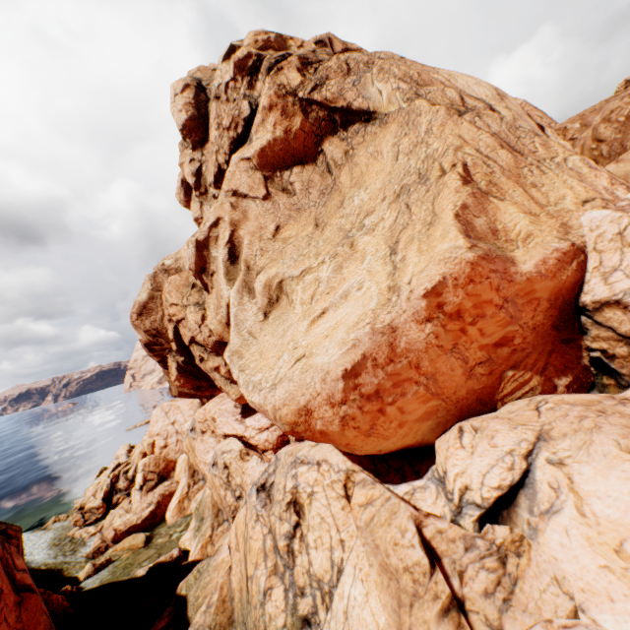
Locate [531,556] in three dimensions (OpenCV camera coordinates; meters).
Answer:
(4.64, 5.19, 6.77)

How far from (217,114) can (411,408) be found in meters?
18.1

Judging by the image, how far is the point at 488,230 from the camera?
32.0 ft

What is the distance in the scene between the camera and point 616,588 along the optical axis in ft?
17.7

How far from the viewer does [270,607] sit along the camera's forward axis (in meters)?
9.58

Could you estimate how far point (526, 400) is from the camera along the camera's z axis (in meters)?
9.40

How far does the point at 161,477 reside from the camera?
3653 cm

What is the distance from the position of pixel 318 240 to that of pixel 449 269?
5.48 meters

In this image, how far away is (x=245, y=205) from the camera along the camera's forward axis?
14516 mm

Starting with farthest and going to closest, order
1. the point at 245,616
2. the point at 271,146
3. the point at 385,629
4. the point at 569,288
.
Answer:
1. the point at 271,146
2. the point at 245,616
3. the point at 569,288
4. the point at 385,629

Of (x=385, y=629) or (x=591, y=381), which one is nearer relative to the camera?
(x=385, y=629)

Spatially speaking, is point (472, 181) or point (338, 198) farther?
point (338, 198)

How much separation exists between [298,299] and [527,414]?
7415mm

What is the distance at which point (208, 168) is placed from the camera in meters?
18.2

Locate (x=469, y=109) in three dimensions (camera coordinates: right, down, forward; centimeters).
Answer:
(741, -988, 1516)

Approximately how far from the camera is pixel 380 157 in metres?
13.4

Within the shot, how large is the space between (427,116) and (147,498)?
42220 mm

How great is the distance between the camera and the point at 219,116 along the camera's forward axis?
17.4 m

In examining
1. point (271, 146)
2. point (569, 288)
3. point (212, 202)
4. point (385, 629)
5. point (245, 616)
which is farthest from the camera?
point (212, 202)

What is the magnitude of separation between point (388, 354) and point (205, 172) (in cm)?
1585

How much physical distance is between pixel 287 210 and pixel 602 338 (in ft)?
40.5

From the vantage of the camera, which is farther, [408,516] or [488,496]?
[408,516]

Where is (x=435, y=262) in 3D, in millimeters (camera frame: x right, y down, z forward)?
(3254, -1421, 8500)
